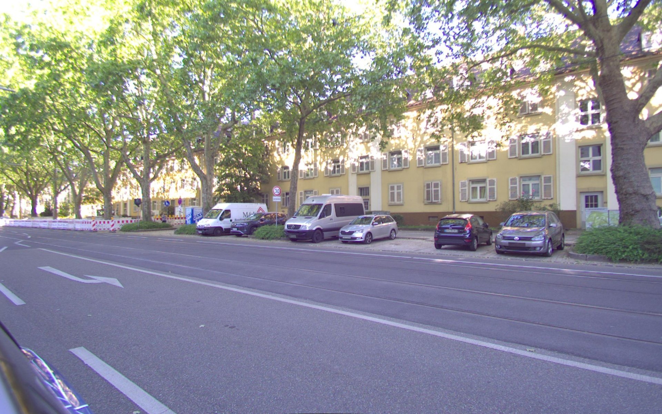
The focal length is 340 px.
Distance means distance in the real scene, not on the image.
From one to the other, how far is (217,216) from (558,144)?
962 inches

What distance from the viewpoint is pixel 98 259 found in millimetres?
11822

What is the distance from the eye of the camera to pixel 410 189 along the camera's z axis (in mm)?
29346

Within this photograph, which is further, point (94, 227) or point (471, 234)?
point (94, 227)

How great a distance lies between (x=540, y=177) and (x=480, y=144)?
15.6 feet

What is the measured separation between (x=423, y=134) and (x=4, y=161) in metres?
59.3

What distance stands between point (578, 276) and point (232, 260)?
9.10 meters

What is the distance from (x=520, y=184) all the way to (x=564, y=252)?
12.4 meters

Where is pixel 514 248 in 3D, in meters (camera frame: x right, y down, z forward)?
(6.63, 1.46, 12.12)

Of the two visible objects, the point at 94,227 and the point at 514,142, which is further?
the point at 94,227

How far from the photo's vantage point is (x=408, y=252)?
1438 centimetres

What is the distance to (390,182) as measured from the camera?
3055 cm

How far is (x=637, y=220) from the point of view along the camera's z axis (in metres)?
11.4

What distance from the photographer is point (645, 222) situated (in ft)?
37.2

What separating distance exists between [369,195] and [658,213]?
21.7m

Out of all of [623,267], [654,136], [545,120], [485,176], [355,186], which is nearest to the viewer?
[623,267]

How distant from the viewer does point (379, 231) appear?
18.4 meters

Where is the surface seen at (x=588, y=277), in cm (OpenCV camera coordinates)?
(569, 152, 747)

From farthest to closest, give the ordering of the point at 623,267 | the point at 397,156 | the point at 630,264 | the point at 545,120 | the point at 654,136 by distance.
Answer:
the point at 397,156, the point at 545,120, the point at 654,136, the point at 630,264, the point at 623,267

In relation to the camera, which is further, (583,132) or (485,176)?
(485,176)

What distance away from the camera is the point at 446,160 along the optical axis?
27393mm

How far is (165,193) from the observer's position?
5502 centimetres

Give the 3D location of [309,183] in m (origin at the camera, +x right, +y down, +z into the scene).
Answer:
(-1.75, -2.29, 36.52)
